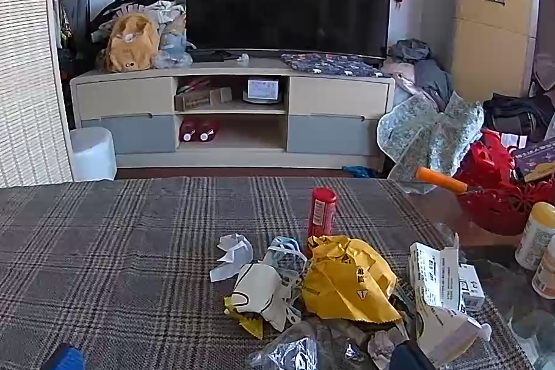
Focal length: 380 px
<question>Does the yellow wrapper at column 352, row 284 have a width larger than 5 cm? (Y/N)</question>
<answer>Y</answer>
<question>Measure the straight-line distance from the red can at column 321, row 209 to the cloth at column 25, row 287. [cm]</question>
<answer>39.2 cm</answer>
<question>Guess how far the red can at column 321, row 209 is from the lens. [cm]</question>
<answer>45.0 cm</answer>
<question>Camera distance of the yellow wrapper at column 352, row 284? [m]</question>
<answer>0.332 m</answer>
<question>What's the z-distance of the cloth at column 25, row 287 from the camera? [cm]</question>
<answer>43.2 cm</answer>
